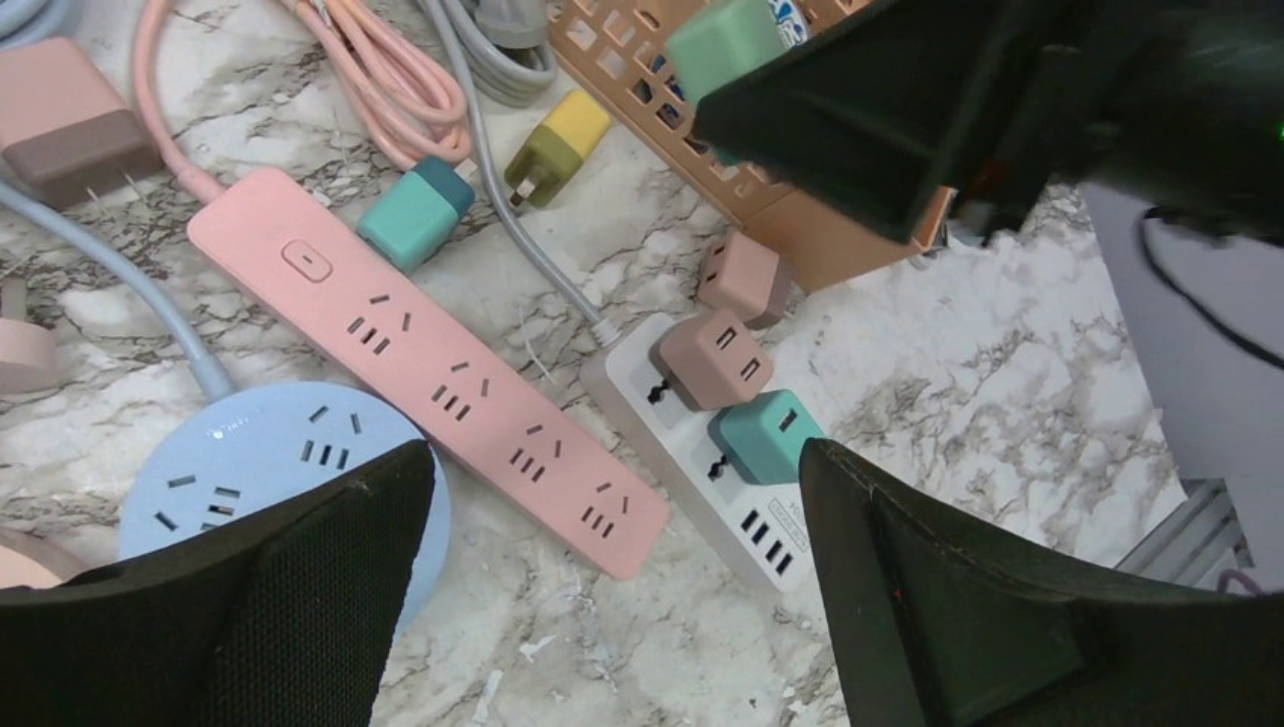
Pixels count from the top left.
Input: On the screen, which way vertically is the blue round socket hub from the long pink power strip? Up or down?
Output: down
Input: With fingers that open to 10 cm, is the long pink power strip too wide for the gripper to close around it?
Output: no
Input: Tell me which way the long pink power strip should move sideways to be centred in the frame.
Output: right
